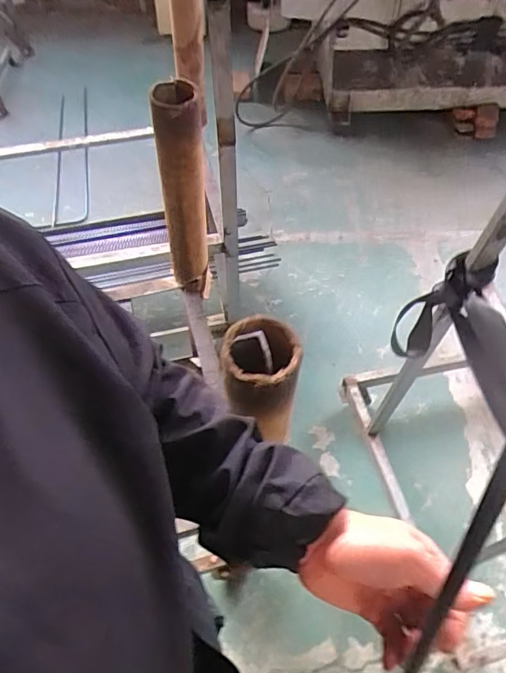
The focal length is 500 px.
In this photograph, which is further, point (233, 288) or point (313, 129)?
point (313, 129)

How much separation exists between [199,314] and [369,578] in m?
0.90

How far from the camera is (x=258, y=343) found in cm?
53.3

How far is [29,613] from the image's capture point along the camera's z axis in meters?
0.21

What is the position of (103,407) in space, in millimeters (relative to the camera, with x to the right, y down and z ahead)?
(-86, 41, 287)

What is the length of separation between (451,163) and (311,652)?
2247mm

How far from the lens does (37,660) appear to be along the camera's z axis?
21.0 cm

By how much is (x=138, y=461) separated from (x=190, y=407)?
147mm

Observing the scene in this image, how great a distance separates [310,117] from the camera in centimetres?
269.7

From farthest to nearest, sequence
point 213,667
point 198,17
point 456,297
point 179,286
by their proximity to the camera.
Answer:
point 198,17 → point 179,286 → point 456,297 → point 213,667

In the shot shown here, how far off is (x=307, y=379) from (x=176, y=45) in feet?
3.87

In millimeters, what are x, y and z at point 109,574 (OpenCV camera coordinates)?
(-74, 124, 261)

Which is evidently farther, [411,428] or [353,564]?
[411,428]

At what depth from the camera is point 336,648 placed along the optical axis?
1278mm

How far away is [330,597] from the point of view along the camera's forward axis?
419 mm

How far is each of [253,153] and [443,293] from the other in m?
2.00

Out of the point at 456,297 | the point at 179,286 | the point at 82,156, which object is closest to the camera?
the point at 456,297

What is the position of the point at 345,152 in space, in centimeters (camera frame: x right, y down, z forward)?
(46.7, -93.4, 255.0)

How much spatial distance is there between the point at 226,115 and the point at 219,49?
12.6cm

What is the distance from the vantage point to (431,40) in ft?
8.00

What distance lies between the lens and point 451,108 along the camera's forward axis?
2567 millimetres

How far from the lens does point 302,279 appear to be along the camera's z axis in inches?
81.20

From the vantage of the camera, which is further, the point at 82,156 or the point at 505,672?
the point at 82,156
